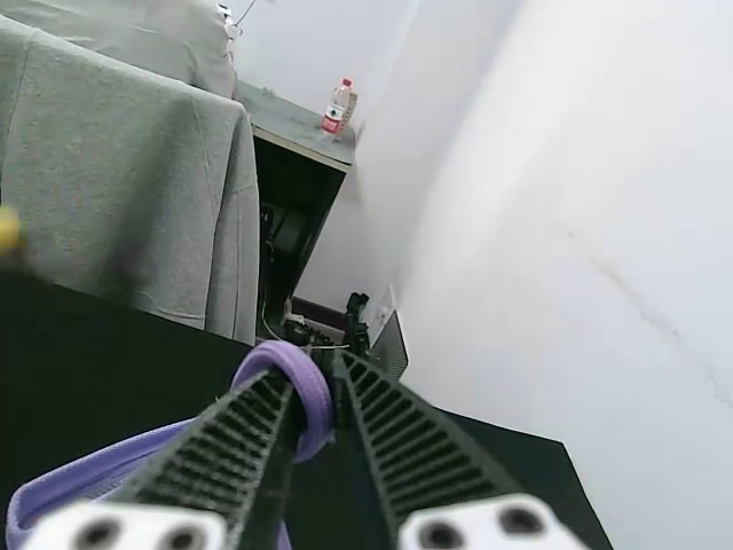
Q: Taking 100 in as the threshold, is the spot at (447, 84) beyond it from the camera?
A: no
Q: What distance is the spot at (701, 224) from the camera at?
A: approximately 0.682 m
